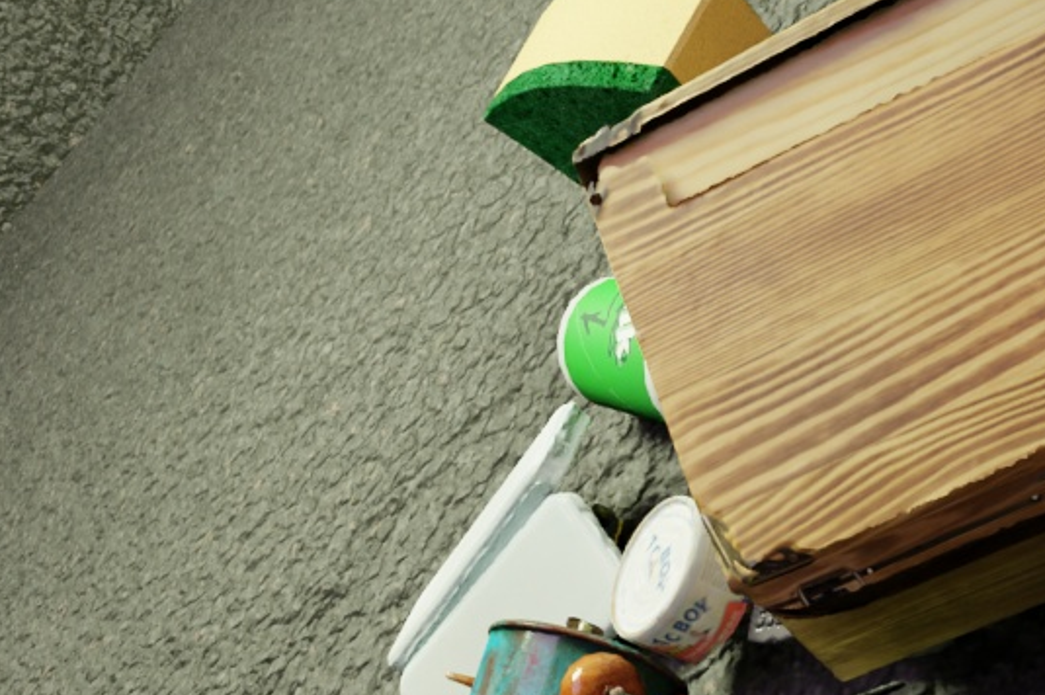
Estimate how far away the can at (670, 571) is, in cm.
97.5
